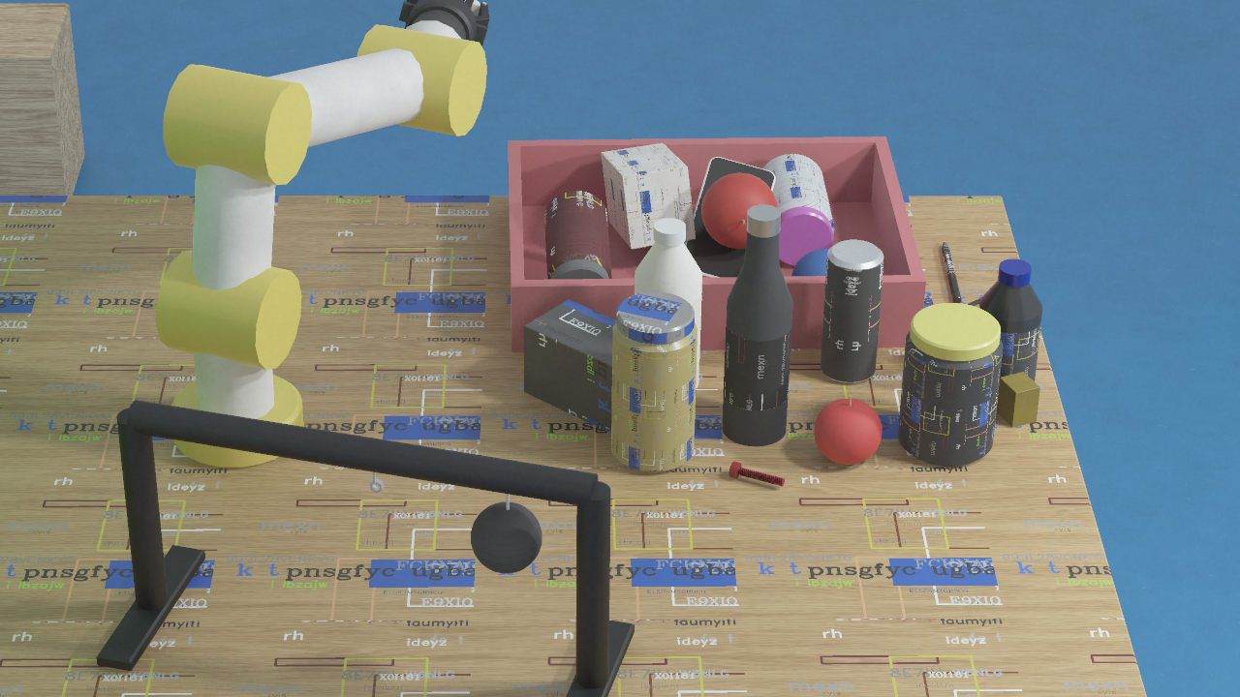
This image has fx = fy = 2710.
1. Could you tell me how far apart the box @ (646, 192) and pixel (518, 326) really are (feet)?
0.7 ft
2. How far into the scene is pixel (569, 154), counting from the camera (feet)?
9.3 ft
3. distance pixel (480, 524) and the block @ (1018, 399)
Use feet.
2.1 ft
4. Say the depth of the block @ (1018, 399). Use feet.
8.3 ft
